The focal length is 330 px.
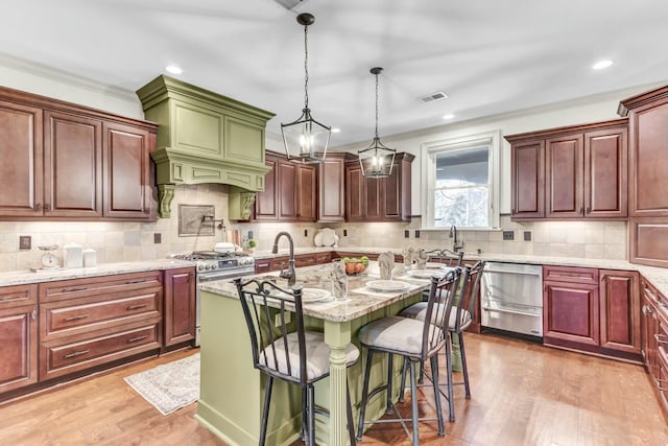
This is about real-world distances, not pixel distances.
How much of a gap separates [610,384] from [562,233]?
184cm

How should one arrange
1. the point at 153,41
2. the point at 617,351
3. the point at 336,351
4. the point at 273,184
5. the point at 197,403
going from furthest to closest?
the point at 273,184 > the point at 617,351 > the point at 153,41 > the point at 197,403 > the point at 336,351

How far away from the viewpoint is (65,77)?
3266 millimetres

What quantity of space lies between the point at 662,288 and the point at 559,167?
187 centimetres

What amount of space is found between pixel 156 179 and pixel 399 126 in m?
3.39

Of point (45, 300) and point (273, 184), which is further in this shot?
point (273, 184)

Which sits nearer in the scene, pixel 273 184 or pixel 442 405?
pixel 442 405

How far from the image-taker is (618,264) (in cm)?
331

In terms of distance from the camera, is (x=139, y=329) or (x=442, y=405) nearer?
(x=442, y=405)

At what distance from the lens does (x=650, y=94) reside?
298 centimetres

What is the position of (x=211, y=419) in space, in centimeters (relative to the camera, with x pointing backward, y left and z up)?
(-214, 79, -126)

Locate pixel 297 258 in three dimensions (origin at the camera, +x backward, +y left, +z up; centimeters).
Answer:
(-488, 53, -52)

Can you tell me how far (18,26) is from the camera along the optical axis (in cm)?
248

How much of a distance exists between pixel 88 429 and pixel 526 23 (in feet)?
13.6

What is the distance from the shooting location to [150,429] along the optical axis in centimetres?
214

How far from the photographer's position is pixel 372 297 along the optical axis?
1865mm

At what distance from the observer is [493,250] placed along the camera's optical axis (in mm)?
4512

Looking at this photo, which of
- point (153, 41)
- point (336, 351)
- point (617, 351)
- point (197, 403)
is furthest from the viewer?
point (617, 351)

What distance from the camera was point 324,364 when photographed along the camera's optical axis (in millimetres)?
1683

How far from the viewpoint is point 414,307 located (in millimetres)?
2535

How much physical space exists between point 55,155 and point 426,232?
450cm

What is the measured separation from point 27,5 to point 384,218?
14.4ft

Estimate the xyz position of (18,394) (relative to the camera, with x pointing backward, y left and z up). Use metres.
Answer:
(-2.54, 2.40, -1.30)
